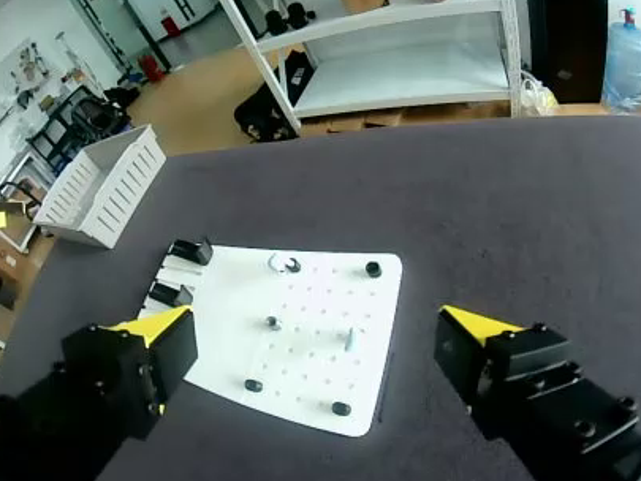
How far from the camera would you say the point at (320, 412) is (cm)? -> 24.1
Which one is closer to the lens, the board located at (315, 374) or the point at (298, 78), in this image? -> board located at (315, 374)
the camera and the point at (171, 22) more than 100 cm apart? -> Yes.
